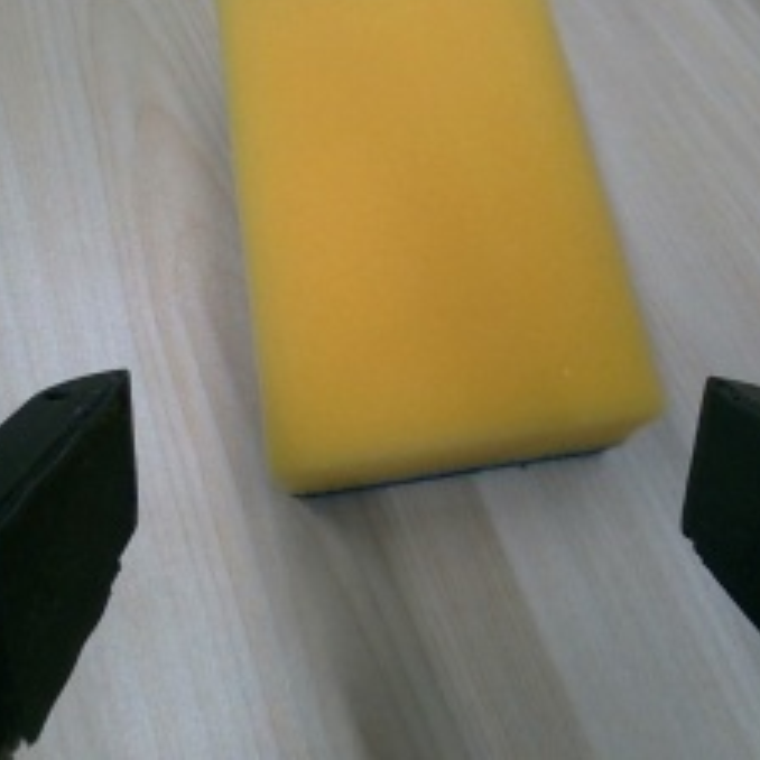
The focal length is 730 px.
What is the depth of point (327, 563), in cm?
15.2
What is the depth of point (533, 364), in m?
0.127
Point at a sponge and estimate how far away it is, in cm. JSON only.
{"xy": [428, 206], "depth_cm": 13.7}
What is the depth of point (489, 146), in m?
0.140
